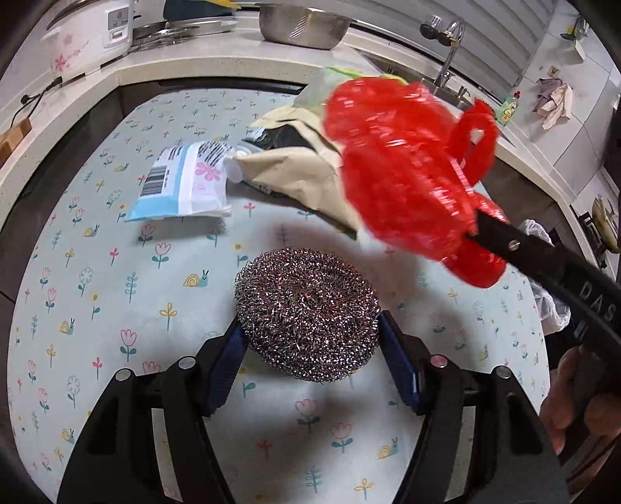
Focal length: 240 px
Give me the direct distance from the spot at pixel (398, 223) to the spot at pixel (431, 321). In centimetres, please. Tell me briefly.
Close to 14.4 cm.
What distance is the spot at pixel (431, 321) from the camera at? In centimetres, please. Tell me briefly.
The depth is 18.9 cm.
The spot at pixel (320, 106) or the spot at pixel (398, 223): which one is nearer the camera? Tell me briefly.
The spot at pixel (398, 223) sits closer.
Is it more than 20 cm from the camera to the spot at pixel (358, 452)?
No
